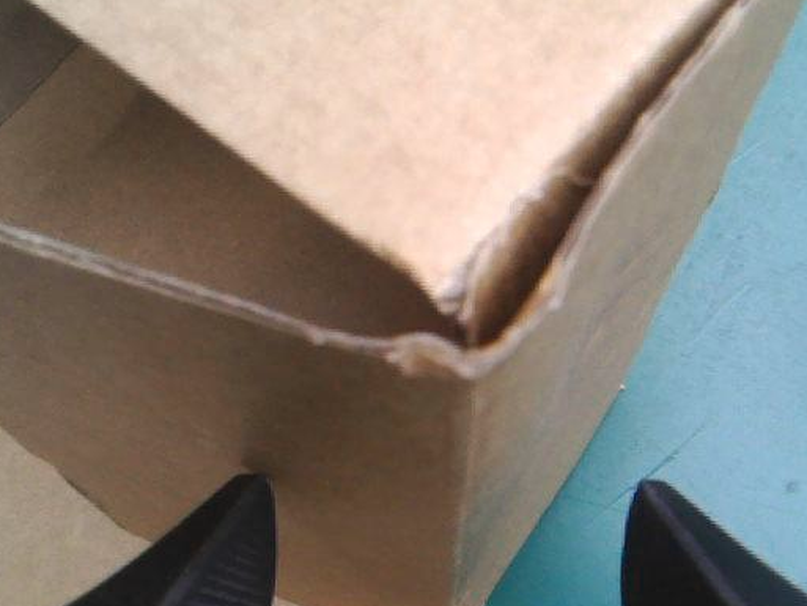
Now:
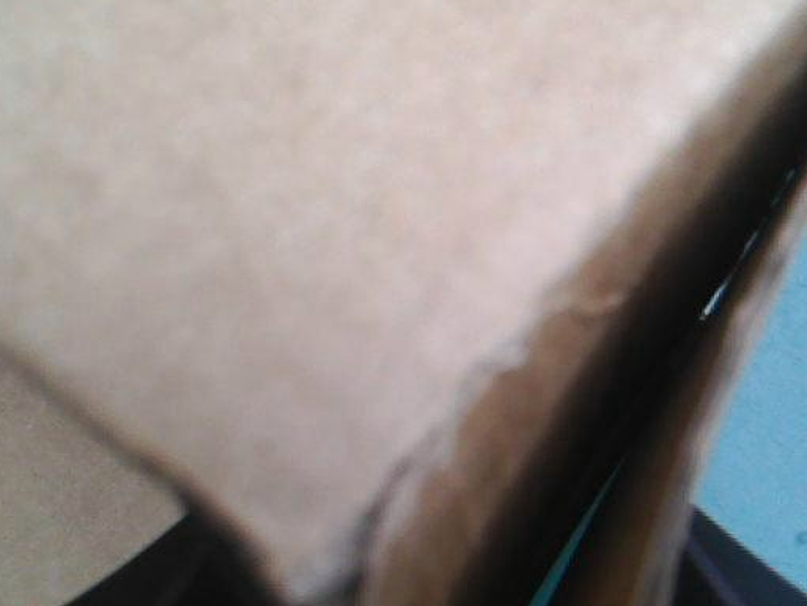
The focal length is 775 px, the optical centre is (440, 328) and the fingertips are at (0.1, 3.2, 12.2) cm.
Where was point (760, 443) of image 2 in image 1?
[756, 404]
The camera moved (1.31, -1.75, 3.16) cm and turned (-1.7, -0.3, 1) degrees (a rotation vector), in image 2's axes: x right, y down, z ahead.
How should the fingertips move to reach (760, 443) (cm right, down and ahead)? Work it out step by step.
Same point in image 1: (756, 404)
Lens distortion: small
Without the rotation = (756, 404) rotated by (1.7, 0.3, -1) degrees = (761, 375)
Parallax in y = 375 - 443 = -68 px
Pixels from centre = 375 - 328 = 47 px
Depth = (focal length * move down - pixels from centre * move ahead) / parallax = (775 * (-1.75) - 47 * 3.16) / (-68) = (-1356.25 - 148.52) / (-68) = -1504.77 / (-68) = 22.1 cm
Right of the camera = (x - centre x) * depth / focal length = (760 - 440) * 22.1 / 775 = 9.1 cm
Down from the camera = (y - centre y) * depth / focal length = (443 - 328) * 22.1 / 775 = 3.3 cm
Offset = (right, down, depth) - fingertips = (9.1, 3.3, 22.1) - (0.1, 3.2, 12.2) = (9.0, 0.1, 9.9) cm
Between the fingers? no
